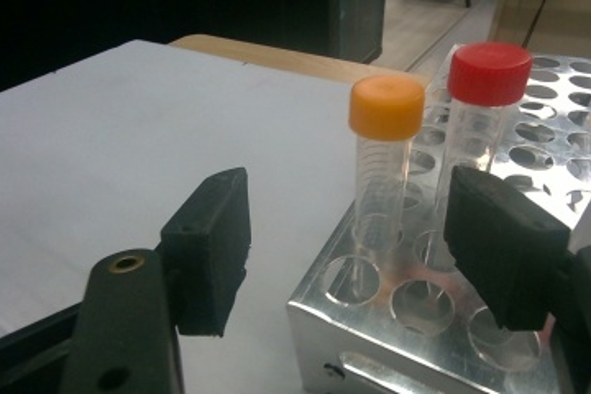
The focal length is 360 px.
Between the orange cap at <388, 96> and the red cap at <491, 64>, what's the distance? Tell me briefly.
Approximately 2.8 centimetres.
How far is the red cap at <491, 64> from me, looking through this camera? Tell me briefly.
Approximately 9.4 centimetres.
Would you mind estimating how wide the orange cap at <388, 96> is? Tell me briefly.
Close to 2.0 centimetres.
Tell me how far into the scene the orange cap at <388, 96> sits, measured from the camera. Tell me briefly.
Somewhere near 9.5 centimetres.
